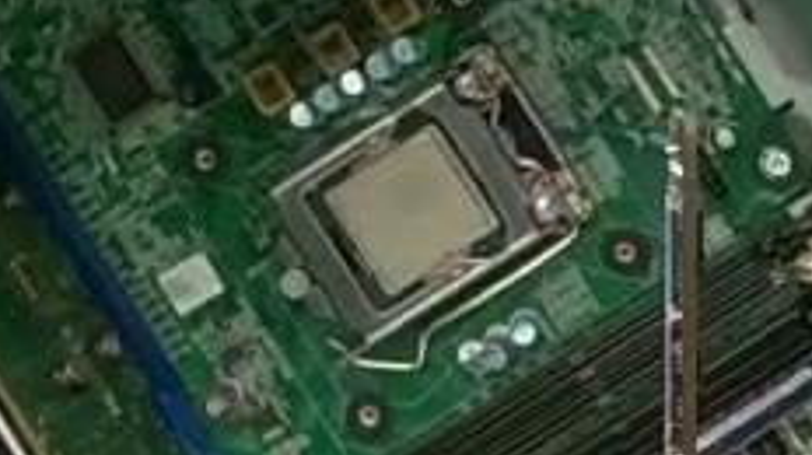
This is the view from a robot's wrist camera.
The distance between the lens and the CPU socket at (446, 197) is 0.34 m.
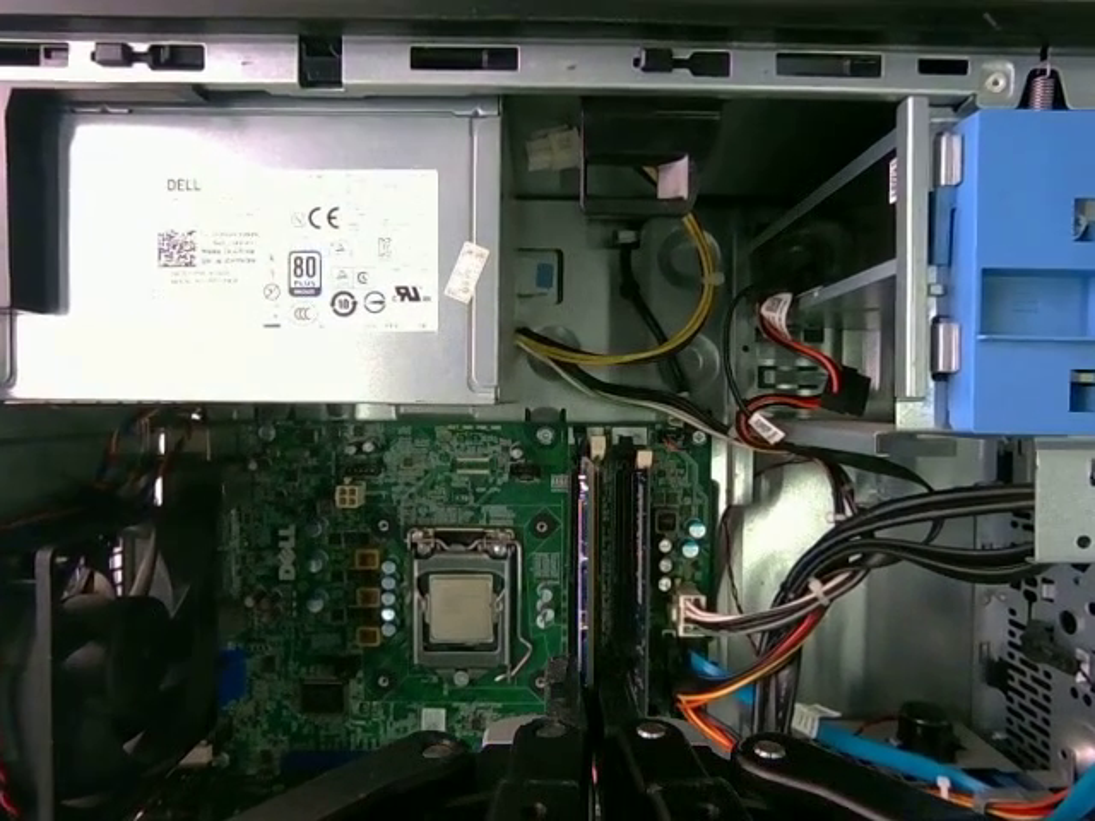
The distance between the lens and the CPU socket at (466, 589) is 0.32 m.
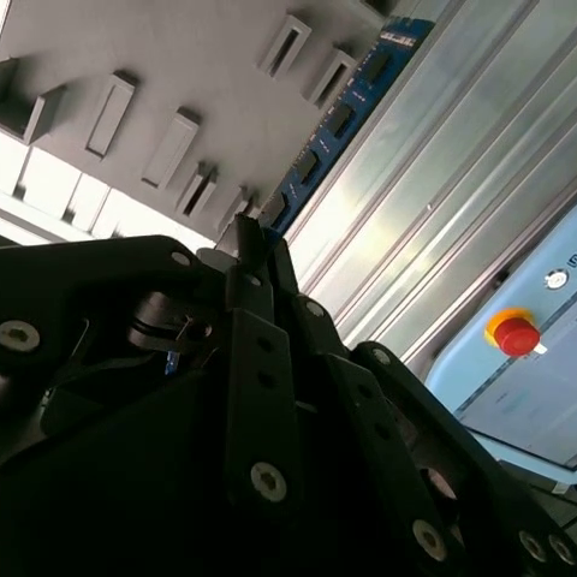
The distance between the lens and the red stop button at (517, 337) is 0.35 m.
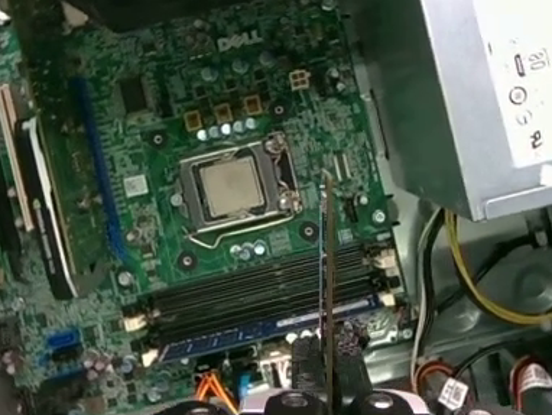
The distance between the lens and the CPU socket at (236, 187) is 0.34 m.
